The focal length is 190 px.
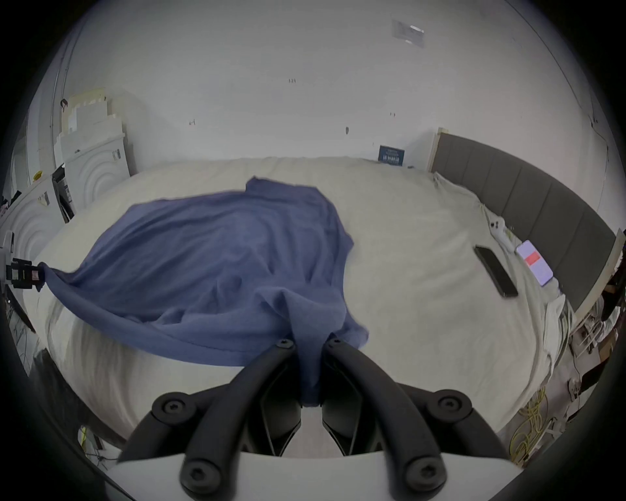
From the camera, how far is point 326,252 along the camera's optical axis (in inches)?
11.82

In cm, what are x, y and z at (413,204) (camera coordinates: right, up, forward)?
(30.4, 14.3, 49.9)

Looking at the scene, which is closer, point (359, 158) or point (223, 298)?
point (223, 298)

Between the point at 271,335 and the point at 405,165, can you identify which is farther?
the point at 405,165

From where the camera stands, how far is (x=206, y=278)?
24.0cm

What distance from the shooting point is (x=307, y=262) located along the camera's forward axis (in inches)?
11.16

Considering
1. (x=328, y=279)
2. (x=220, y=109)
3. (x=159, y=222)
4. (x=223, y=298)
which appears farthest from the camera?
(x=220, y=109)

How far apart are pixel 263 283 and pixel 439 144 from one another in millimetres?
1240

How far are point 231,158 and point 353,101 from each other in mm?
807

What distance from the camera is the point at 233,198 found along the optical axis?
412 millimetres

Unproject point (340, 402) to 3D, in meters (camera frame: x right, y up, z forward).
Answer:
(0.012, -0.069, 0.066)

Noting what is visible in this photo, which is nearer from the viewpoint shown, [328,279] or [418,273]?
[328,279]

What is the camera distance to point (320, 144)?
97.8 cm

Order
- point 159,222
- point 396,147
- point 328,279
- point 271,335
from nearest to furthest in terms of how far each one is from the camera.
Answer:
point 271,335
point 328,279
point 159,222
point 396,147

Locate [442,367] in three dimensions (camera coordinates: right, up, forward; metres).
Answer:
(0.162, -0.145, 0.165)

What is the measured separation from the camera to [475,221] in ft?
1.495

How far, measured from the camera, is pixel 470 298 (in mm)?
248

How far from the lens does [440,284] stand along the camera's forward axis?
0.273m

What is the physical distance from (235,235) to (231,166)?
24.00 inches

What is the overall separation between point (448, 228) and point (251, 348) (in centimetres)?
51.3

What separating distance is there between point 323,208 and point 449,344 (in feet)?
1.143

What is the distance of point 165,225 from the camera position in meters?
0.321

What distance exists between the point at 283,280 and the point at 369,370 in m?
0.199
